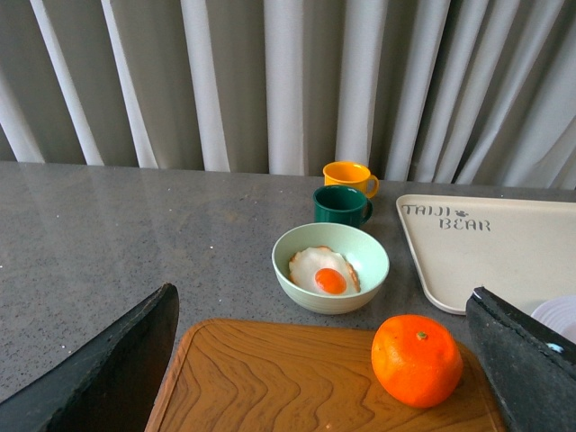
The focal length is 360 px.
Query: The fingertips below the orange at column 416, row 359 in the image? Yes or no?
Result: no
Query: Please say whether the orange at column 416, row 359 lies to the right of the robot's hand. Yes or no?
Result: yes
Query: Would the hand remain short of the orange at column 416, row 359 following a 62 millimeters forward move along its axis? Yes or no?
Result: yes
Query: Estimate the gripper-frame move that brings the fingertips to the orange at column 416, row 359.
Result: 90 millimeters right, 160 millimeters down, 107 millimeters forward
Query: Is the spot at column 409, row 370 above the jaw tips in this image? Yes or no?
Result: no
